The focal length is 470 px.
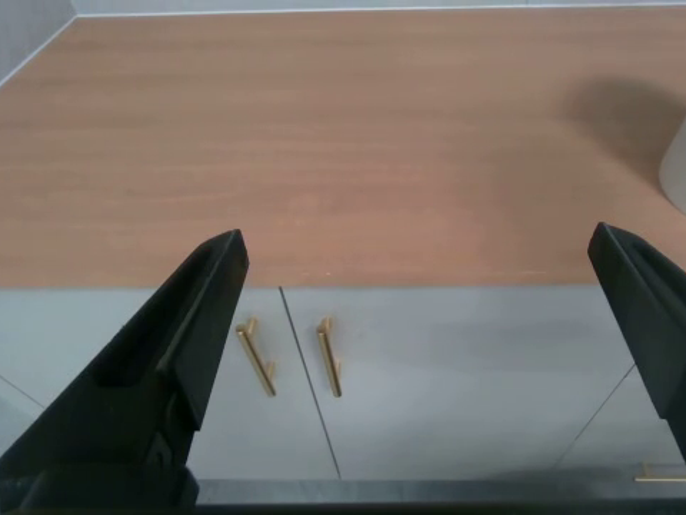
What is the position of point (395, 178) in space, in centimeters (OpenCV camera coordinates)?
(5.7, -8.5, 49.9)

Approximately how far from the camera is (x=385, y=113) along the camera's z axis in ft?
1.911

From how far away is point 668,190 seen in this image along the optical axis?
0.450 m

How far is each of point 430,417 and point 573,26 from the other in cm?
64.3

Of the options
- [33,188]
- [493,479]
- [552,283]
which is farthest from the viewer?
[493,479]

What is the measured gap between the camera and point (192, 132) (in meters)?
0.590

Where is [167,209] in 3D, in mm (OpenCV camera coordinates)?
(-179, -49, 498)

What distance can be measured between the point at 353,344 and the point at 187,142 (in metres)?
0.310

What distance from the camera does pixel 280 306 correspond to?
0.448 m

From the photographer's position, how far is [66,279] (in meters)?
0.452

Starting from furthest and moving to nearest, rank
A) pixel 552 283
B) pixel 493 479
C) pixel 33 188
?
1. pixel 493 479
2. pixel 33 188
3. pixel 552 283

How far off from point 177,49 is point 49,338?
472 millimetres

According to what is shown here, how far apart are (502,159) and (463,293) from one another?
0.603 feet

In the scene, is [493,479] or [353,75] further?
[493,479]

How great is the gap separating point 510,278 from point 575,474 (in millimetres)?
688

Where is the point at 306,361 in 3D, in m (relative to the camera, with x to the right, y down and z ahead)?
(-0.040, 0.119, 0.539)

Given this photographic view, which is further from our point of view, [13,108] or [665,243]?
[13,108]

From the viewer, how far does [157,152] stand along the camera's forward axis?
1.859ft

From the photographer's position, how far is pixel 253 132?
577 millimetres

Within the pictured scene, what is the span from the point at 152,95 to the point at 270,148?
0.226 meters

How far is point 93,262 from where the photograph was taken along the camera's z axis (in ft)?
1.511

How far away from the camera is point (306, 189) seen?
1.634 ft

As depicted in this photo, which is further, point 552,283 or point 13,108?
point 13,108
